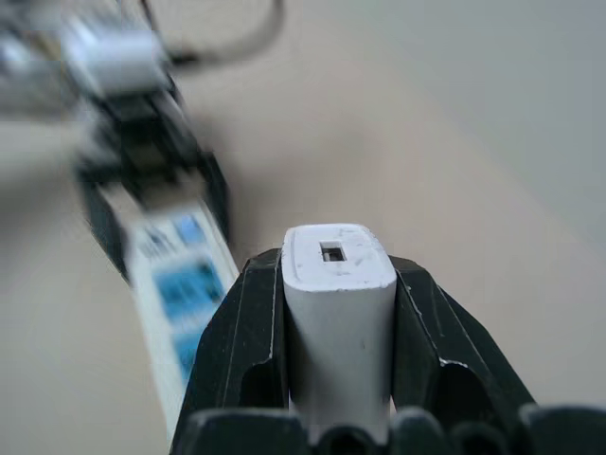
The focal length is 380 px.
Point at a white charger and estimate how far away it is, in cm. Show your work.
Position in the image: (338, 303)
Edge pixels: (291, 332), (392, 332)
Apparent size = 392 - 291 = 101 px
True size ≈ 2.0 cm
Depth = focal length · true size / apparent size = 380 · 2.0 / 101 = 7.5 cm
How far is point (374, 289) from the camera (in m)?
0.069
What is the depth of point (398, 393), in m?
0.072
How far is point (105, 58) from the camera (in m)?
0.192
